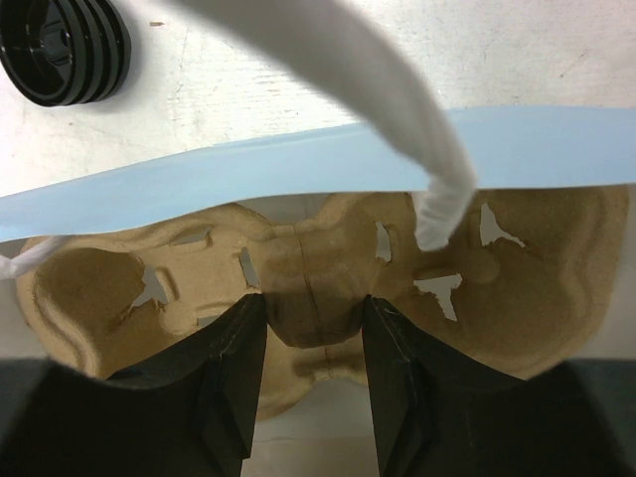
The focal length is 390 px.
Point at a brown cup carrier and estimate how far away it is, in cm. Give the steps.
Position in the image: (531, 298)
Endpoints: (35, 331), (613, 276)
Span in the image = √((613 - 35)² + (331 - 276)²) = 581 px
Real span ≈ 21.2 cm
Depth = focal length × real span / span in the image = 390 × 21.2 / 581 = 14.2 cm
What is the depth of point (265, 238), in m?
0.134
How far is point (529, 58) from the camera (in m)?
0.288
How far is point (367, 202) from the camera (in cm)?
14.5
